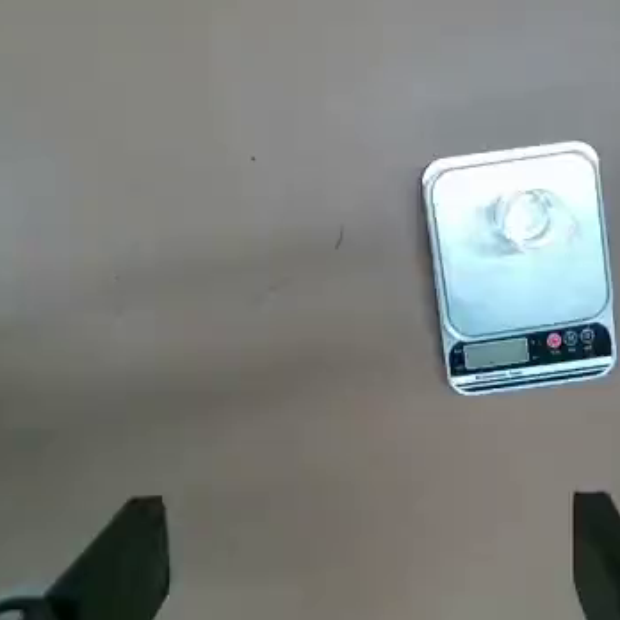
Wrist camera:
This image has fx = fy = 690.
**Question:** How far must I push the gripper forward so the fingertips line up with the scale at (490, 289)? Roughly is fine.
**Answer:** The approach-axis offset between the TCP and the scale at (490, 289) is 0.42 m.

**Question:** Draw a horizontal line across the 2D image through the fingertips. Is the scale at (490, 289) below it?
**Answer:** No.

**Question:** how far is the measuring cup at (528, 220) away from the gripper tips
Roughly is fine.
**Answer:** The gap from the gripper tips to the measuring cup at (528, 220) is around 0.42 m.

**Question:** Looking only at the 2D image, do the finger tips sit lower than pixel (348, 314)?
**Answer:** Yes.

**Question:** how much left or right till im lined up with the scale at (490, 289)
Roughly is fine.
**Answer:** Laterally, the scale at (490, 289) lies away from the gripper tips by 0.07 m to the right.

